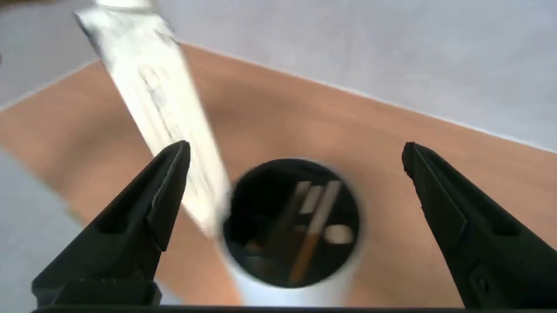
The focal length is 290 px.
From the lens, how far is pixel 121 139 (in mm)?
687

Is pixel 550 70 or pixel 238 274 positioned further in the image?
pixel 550 70

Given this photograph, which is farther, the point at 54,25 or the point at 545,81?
the point at 54,25

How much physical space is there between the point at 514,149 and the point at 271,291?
56.1cm

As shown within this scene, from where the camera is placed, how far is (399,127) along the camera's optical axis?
608 millimetres

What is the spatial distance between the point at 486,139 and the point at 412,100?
16.2cm

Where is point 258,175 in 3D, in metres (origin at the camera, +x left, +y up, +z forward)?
(0.019, -0.020, 0.293)

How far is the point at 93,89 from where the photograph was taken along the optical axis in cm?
86.8

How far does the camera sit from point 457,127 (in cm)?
58.9

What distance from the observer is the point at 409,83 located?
59.6 cm

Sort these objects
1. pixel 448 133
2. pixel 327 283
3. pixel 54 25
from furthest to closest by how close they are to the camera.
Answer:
pixel 54 25
pixel 448 133
pixel 327 283

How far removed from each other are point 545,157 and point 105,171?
87.9cm

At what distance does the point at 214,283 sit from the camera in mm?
430

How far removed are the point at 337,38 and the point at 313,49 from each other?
73mm

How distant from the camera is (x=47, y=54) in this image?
2.692 feet

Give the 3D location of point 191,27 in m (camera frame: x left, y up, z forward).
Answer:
(0.272, 0.408, 0.897)

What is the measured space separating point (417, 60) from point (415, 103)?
0.102 metres

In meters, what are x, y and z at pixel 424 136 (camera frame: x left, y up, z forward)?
(-0.304, 0.040, 0.582)

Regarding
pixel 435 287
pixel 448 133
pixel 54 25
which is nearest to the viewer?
pixel 435 287

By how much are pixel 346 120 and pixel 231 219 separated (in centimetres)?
44.1

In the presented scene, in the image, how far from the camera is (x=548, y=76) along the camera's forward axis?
451 millimetres

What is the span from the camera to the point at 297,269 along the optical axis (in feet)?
0.781

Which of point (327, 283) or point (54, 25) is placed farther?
point (54, 25)
